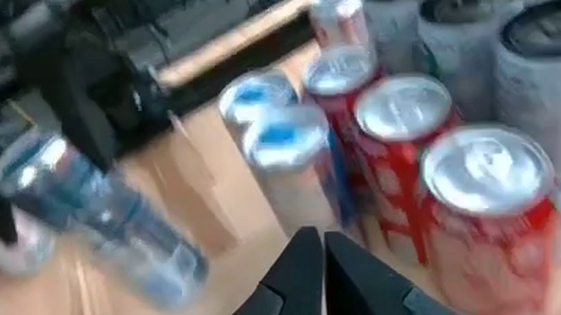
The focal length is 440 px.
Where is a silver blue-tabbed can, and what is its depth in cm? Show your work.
Position in the image: (44, 175)
Edges: (87, 240), (126, 185)
Size in pixels = sqrt((126 - 87)^2 + (240 - 185)^2) = 67 px
Physical size ≈ 3.8 cm
Depth = focal length * physical size / size in pixels = 440 * 3.8 / 67 = 25.0 cm
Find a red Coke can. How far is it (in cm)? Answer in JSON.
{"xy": [486, 165], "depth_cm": 20.6}
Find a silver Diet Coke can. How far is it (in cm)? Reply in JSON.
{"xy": [467, 7], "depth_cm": 24.6}
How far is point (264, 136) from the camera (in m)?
0.262
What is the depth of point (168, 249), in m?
0.284
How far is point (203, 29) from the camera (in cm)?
309.9
